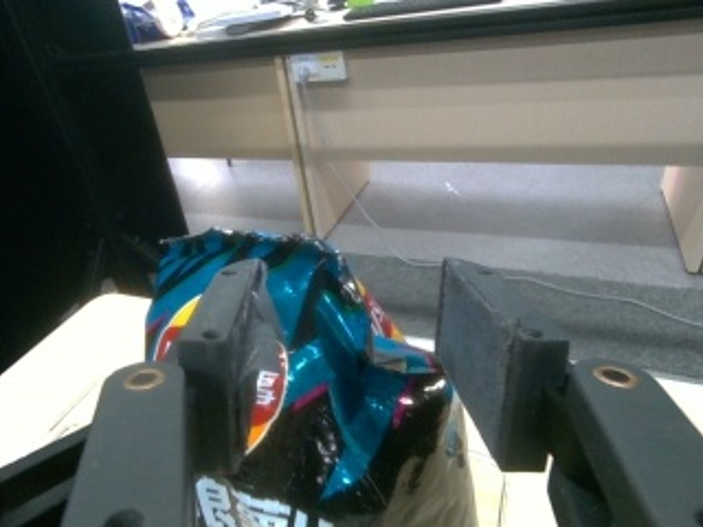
Prompt: Please tell me the depth of the spot at pixel (x=181, y=75) as seen from the camera. Give it in feet. Format: JSON
Response: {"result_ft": 5.1}

Prompt: Estimate the distance from the camera to the spot at pixel (x=207, y=91). Give it in feet. Format: JSON
Response: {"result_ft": 5.2}

Prompt: is the spot at pixel (x=400, y=495) further away than 0.26 ft from cam
Format: JSON
Response: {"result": true}

Prompt: What's the depth to the spot at pixel (x=633, y=209), in feet? Format: JSON
Response: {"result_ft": 5.8}

Prompt: Depth ordering question: the spot at pixel (x=343, y=438) in front of the spot at pixel (x=36, y=262) relative to the camera? Format: JSON
Response: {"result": true}

